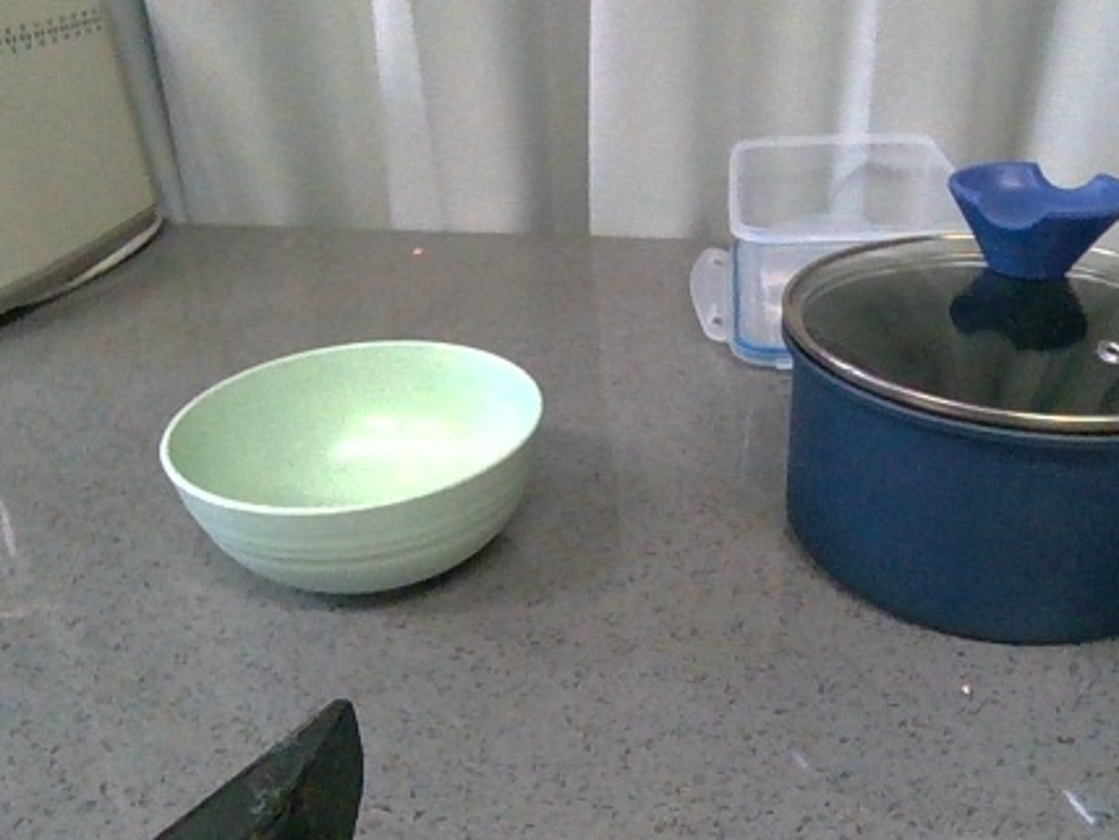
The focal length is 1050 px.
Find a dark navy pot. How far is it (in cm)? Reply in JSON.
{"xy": [1028, 438], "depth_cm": 30.6}
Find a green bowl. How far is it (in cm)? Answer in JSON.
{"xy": [351, 464], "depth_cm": 43.0}
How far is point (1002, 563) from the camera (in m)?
0.335
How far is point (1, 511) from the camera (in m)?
0.429
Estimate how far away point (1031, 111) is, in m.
0.702
